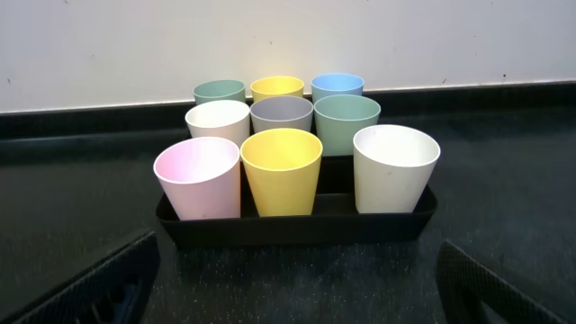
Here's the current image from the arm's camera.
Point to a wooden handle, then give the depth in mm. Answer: The camera can't see the wooden handle from here.
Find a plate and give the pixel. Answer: I can't see the plate here.
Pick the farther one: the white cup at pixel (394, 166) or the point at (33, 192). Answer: The point at (33, 192), it's more distant.
